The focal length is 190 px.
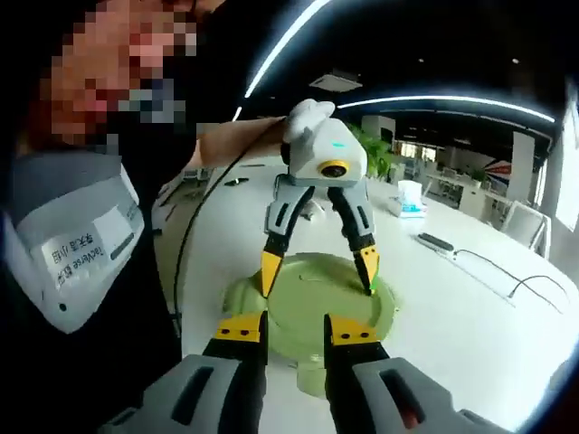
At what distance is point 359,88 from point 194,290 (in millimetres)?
4772

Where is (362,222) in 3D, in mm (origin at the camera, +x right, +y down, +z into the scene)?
(72, 0, 210)

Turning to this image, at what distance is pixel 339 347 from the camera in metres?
0.071

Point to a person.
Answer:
(149,316)

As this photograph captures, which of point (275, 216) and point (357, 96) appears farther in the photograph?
point (357, 96)

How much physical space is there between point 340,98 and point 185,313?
5.359m

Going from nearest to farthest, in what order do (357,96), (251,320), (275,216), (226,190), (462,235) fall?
(251,320) < (275,216) < (462,235) < (226,190) < (357,96)

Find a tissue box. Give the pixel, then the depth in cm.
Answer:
[412,193], 64.2 cm

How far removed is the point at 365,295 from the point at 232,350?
177 millimetres

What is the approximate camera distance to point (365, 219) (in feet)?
0.694

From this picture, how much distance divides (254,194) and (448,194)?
153.51 inches

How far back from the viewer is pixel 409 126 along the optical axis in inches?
180.08

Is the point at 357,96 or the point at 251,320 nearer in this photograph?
the point at 251,320

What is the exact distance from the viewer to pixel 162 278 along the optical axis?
1329 millimetres

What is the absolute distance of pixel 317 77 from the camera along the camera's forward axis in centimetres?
326.4

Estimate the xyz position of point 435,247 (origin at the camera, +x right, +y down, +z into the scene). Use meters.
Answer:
(0.367, 0.066, 0.420)

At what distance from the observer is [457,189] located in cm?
271.0

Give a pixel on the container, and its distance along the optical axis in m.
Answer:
(312, 311), 0.182 m

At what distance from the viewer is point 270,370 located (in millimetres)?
172

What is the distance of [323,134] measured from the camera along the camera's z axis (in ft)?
0.504
